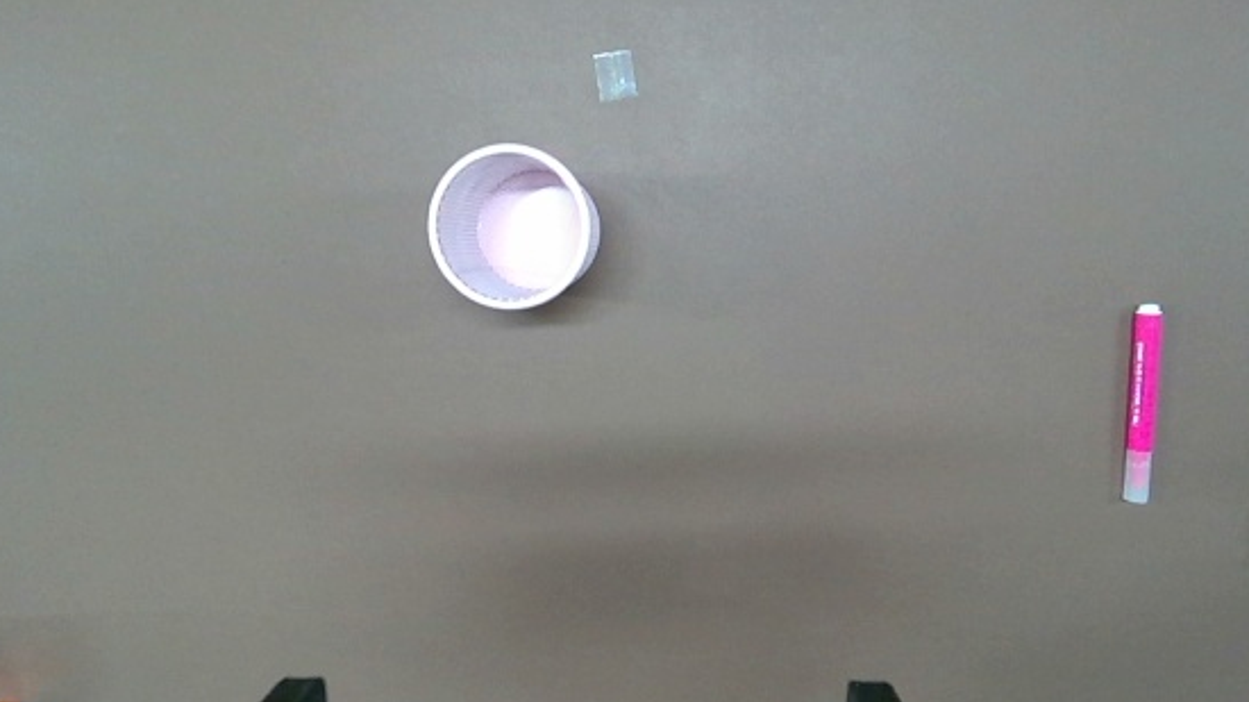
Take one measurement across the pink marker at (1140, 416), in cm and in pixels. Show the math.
True size ≈ 13.3 cm
Endpoints: (1134, 503), (1149, 306)
Size in pixels = √((1149 - 1134)² + (503 - 306)²) = 198 px
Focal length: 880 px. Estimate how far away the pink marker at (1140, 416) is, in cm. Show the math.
Distance from the camera = focal length · true size / size in pixels = 880 · 13.3 / 198 = 59.1 cm
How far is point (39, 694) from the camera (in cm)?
63.8
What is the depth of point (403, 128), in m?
0.569
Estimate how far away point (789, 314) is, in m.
0.579
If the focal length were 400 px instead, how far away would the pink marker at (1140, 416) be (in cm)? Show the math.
Distance from the camera = focal length · true size / size in pixels = 400 · 13.3 / 198 = 26.9 cm
